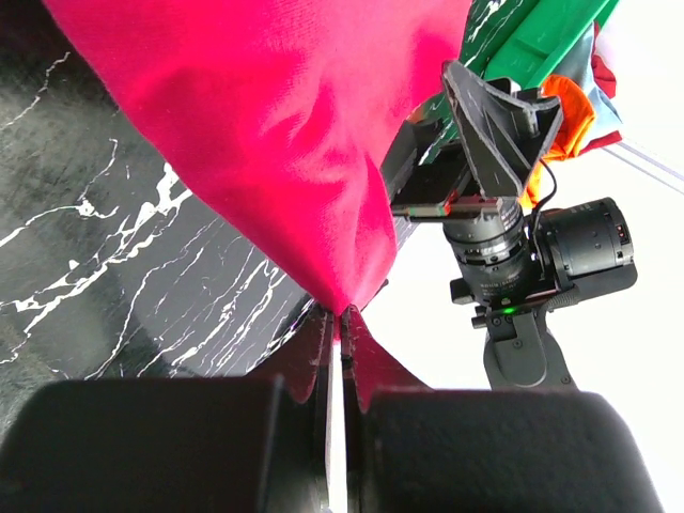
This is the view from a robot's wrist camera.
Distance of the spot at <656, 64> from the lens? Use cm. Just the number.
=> 58.7
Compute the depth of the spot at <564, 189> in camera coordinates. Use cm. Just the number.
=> 76.1
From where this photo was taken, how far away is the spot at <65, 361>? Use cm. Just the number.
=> 19.0
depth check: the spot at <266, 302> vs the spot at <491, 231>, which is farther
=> spot at <266, 302>
